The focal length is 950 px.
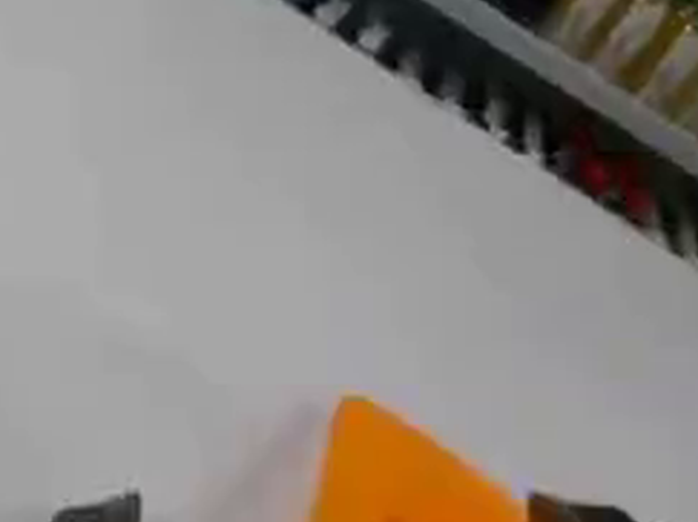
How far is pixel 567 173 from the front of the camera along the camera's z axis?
57.17 inches

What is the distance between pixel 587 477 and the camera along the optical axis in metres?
0.384

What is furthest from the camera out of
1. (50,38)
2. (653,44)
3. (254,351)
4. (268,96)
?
(653,44)

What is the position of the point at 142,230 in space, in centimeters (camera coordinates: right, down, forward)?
(-7.7, -1.1, 34.9)

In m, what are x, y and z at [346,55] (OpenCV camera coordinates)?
(-0.003, -0.134, 0.624)

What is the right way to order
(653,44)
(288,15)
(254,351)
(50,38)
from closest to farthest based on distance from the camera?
(254,351) → (50,38) → (288,15) → (653,44)

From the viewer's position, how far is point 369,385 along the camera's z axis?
13.82 inches

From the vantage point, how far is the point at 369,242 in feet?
1.444

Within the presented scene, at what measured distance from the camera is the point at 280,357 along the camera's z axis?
335 mm

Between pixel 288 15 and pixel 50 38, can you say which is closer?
pixel 50 38

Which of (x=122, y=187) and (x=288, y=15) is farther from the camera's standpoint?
(x=288, y=15)

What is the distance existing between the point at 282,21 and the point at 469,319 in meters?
0.270

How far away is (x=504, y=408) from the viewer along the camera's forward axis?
391 mm

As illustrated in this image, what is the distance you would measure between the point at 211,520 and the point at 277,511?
0.024 metres

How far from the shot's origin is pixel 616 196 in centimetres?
142.7

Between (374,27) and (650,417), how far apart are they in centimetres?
107.0

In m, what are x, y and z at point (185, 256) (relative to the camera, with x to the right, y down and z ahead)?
(-0.062, -0.001, 0.351)

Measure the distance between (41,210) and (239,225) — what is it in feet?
0.299

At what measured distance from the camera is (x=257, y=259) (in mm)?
376

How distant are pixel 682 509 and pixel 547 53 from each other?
3.217 feet

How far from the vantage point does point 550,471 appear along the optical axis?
0.373m

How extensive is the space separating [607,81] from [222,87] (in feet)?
3.081

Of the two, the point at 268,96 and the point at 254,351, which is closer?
the point at 254,351
